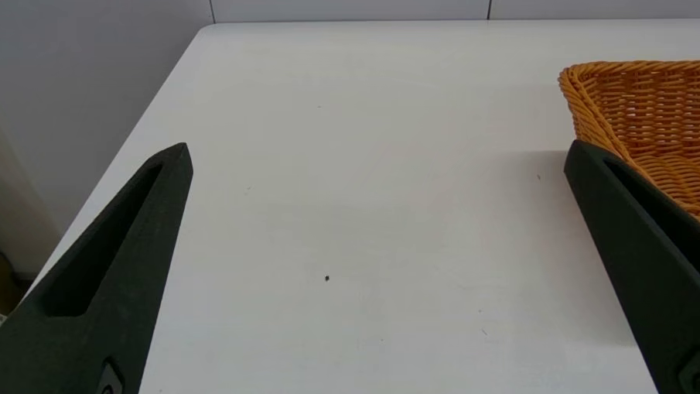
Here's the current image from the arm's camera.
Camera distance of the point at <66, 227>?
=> approx. 1028 mm
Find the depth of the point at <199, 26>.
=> approx. 728 mm
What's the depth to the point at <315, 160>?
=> approx. 471 mm
